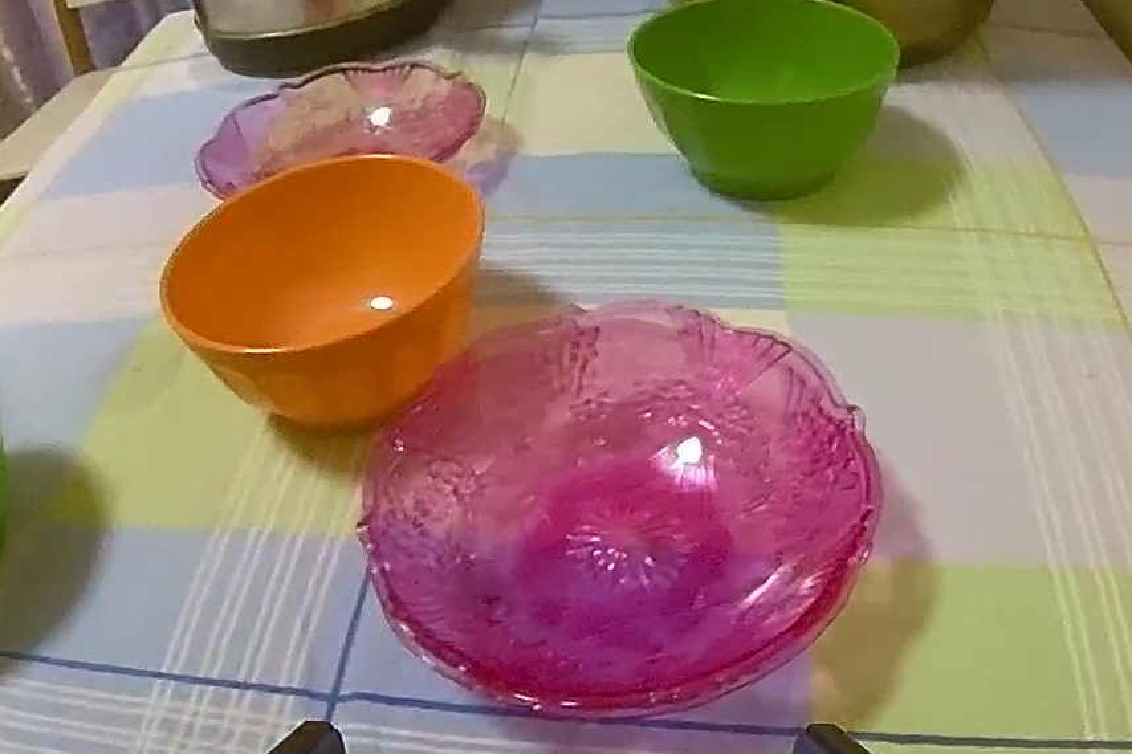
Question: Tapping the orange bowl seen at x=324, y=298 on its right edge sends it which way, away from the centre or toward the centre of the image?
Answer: away from the centre

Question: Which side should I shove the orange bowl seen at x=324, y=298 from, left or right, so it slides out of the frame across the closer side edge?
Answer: right

